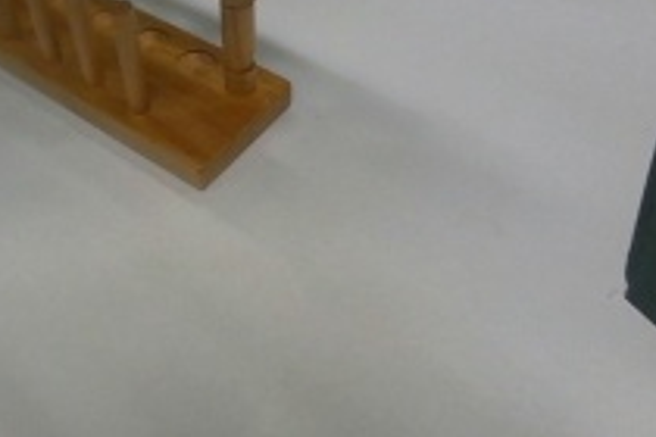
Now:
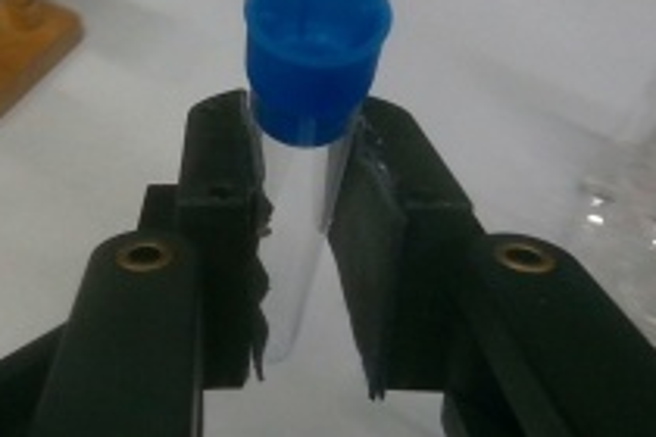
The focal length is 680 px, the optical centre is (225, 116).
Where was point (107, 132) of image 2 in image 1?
[321, 203]
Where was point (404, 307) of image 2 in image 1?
on the gripper
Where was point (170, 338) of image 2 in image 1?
on the gripper
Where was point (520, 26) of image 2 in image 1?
out of view
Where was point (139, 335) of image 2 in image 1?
on the gripper
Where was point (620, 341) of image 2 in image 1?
on the gripper
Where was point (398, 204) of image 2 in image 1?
on the gripper
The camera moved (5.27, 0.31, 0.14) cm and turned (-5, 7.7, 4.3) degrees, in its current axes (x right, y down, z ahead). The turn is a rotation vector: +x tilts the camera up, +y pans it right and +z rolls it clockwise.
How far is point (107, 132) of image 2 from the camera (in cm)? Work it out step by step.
In image 1: (321, 203)
Lens distortion: small
With the camera's turn undone = (321, 203) rotated by (5, -7.7, -4.3) degrees = (233, 139)
Disparity in x = 233 - 107 = 126 px
Pixels from centre = 233 - 225 = 8 px
Depth = (focal length * move right - pixels from centre * move ahead) / disparity = (680 * 5.27 - 8 * 0.14) / 126 = (3583.6 - 1.12) / 126 = 3582.48 / 126 = 28.4 cm
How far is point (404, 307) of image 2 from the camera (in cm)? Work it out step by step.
In image 1: it moves with the camera, so can't triangulate
Depth by eye ~ 7.7 cm
